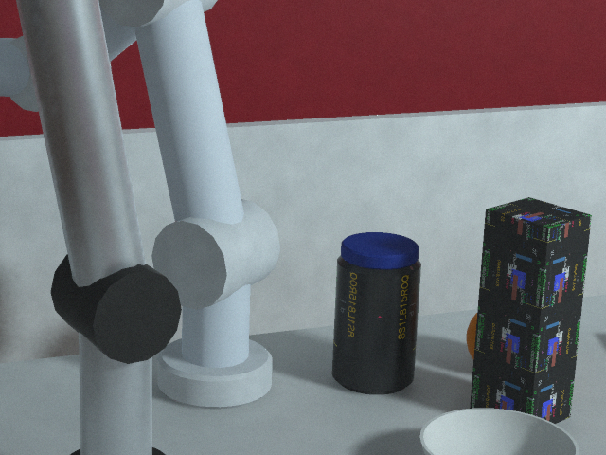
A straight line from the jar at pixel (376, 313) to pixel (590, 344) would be 1.0 ft long.
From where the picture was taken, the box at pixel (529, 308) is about 4.1 ft away.
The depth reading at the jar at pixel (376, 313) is 4.4 ft.
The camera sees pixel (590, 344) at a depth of 5.0 ft.
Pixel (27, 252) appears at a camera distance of 5.1 ft.
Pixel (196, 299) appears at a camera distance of 4.3 ft.
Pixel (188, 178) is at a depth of 4.2 ft.
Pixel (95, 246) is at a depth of 3.4 ft.
